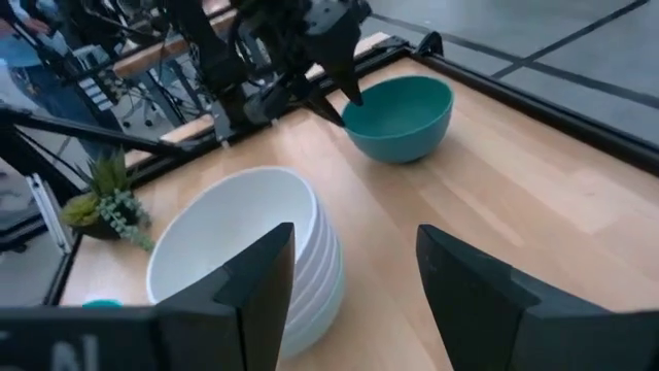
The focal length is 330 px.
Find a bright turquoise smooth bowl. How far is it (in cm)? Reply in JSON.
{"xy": [378, 122], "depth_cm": 51.3}
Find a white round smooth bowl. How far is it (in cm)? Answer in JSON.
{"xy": [262, 197], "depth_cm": 32.2}
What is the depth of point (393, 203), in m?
0.414
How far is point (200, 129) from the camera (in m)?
0.743
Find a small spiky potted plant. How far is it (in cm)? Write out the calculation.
Pixel: (106, 214)
Opposite edges: (71, 225), (135, 199)
Span in pixels = √((135 - 71)² + (225 - 199)²) = 69 px
True span ≈ 10.4 cm
Distance = focal length × true span / span in pixels = 330 × 10.4 / 69 = 49.7 cm
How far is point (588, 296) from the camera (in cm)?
27.2
